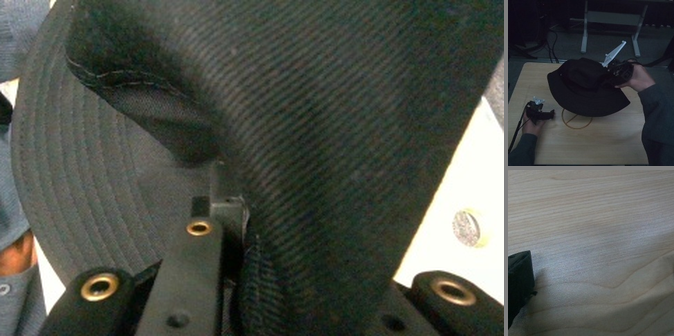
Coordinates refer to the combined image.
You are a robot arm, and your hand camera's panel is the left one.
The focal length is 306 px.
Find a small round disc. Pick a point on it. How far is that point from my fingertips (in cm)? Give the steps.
Where the fingertips would meet: pixel (235, 185), depth ≈ 11.2 cm
Small round disc: pixel (466, 227), depth ≈ 36.7 cm
Ahead = object depth − fingertip depth = 36.7 − 11.2 = 25.5 cm
Right of the fingertips ≈ 30.2 cm
Down from the fingertips ≈ 6.6 cm
Distance = √(ahead² + right² + down²) = √(25.5² + 30.2² + 6.6²) = 40.1 cm
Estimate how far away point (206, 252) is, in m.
0.072
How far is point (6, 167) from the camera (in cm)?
41.1
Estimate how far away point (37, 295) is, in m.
0.368
